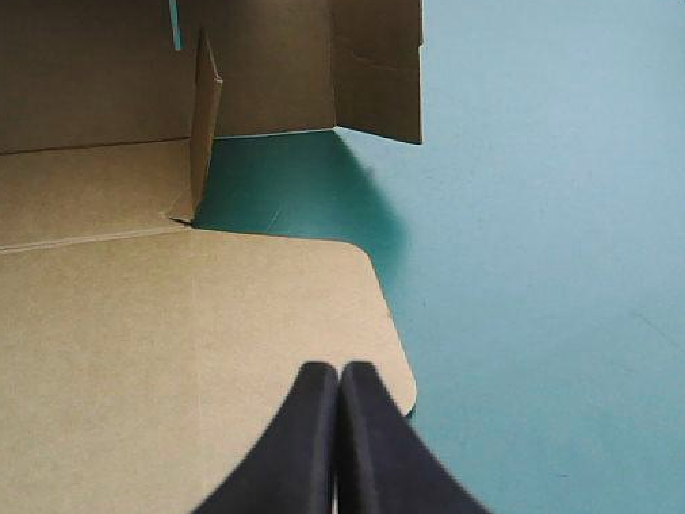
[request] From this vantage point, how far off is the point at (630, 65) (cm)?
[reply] 56.4 centimeters
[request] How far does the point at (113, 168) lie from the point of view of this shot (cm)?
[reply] 42.4 centimeters
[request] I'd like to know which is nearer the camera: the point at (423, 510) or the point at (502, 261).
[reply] The point at (423, 510)
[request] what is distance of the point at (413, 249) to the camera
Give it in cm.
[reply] 38.8 centimeters
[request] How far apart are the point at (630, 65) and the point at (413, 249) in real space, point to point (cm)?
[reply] 30.8 centimeters
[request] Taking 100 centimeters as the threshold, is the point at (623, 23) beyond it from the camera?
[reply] No
